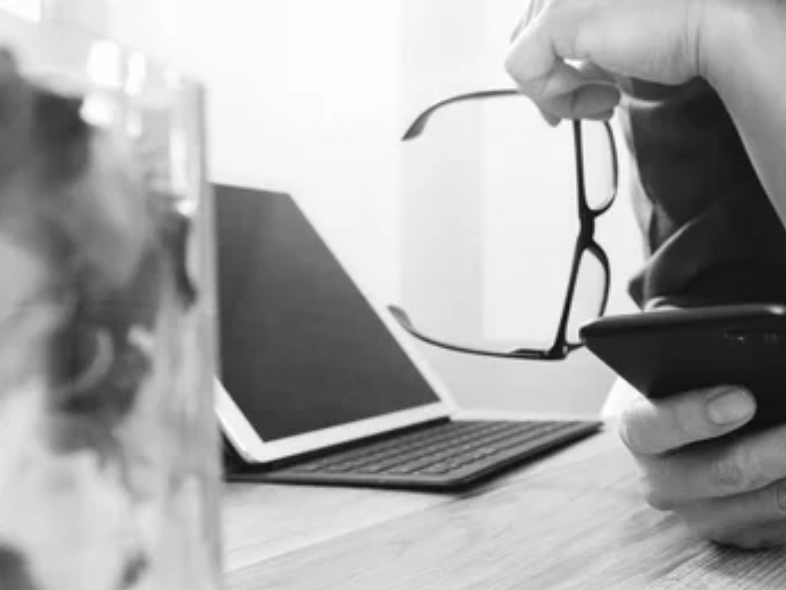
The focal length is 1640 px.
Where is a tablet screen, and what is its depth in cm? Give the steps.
Location: (299, 326)
Edge pixels: (217, 185), (356, 420)
Apparent size = sqrt((356 - 217)^2 + (420 - 185)^2) = 273 px
True size: about 15.3 cm
Distance = focal length * true size / apparent size = 1640 * 15.3 / 273 = 91.9 cm
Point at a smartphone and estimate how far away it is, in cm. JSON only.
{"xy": [730, 358], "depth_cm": 61.8}
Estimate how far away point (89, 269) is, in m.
0.41
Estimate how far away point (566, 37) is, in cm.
73.1
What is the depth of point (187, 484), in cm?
43.1
